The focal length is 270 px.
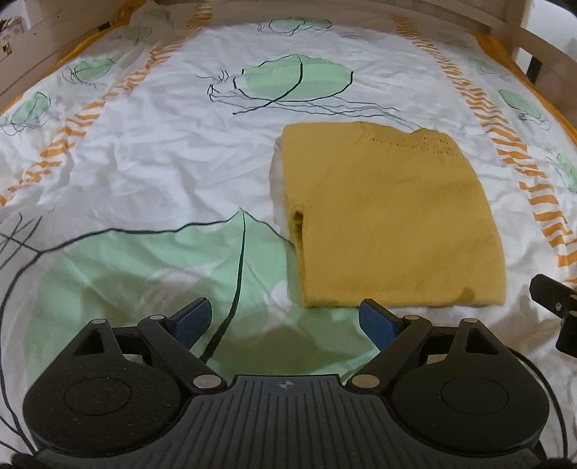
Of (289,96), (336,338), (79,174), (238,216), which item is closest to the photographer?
(336,338)

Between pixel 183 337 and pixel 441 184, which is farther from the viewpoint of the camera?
pixel 441 184

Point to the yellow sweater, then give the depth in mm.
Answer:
(389,223), 197 mm

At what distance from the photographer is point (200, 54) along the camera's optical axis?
0.530 meters

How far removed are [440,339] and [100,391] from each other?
0.362 ft

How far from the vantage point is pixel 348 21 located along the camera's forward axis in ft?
2.301

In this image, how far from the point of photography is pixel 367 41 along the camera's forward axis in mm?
564

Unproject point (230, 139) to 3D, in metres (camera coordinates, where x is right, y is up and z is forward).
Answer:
(-0.069, 0.128, 0.312)

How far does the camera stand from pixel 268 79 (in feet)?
1.374

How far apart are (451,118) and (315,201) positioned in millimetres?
340

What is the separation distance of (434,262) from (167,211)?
0.240 m

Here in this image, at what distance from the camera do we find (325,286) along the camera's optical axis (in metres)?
0.170

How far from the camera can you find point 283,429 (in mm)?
46

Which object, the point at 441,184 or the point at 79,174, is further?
the point at 79,174

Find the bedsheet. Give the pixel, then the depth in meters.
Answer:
[151,151], 0.306 meters

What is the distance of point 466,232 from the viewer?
0.625 feet

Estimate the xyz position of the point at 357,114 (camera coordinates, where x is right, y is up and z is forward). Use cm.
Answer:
(10.4, 18.3, 34.4)

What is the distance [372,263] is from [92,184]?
0.340m

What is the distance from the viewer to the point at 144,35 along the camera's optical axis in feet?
1.950
